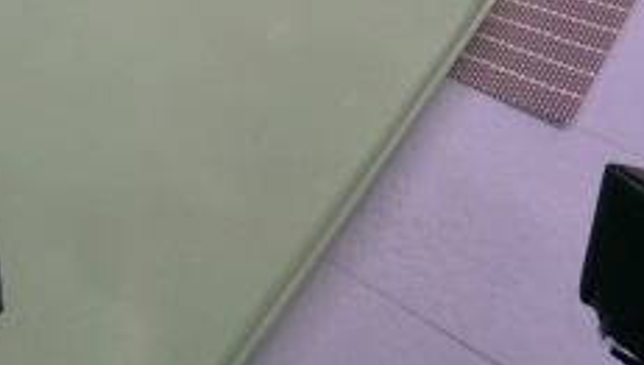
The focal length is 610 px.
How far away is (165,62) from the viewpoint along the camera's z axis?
233mm

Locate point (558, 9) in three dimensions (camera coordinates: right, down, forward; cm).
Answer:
(9.4, -7.0, 25.5)

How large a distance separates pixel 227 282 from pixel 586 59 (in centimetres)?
16.0

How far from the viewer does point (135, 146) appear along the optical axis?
213mm

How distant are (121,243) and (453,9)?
6.23 inches

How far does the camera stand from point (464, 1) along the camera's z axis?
25.2cm

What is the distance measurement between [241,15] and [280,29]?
18 millimetres

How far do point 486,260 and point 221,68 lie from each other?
0.386ft

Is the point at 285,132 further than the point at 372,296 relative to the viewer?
Yes

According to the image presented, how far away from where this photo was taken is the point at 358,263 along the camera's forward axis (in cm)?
19.8

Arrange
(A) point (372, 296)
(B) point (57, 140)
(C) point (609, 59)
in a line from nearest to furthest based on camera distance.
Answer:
(A) point (372, 296), (B) point (57, 140), (C) point (609, 59)

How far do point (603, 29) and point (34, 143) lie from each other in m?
0.224

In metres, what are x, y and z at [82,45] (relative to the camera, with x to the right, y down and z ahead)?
(-0.099, -0.056, 0.236)

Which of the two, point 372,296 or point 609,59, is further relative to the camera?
point 609,59

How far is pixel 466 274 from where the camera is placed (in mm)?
198

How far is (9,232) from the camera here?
0.195m

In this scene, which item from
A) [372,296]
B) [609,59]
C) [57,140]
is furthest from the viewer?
[609,59]

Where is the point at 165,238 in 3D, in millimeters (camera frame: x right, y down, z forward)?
(-52, 18, 196)

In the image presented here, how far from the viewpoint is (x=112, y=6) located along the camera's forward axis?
248 mm

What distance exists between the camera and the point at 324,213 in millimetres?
203

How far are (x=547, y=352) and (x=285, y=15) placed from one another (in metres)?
0.153

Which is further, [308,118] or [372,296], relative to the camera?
[308,118]

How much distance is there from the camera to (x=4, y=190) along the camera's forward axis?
0.202 m
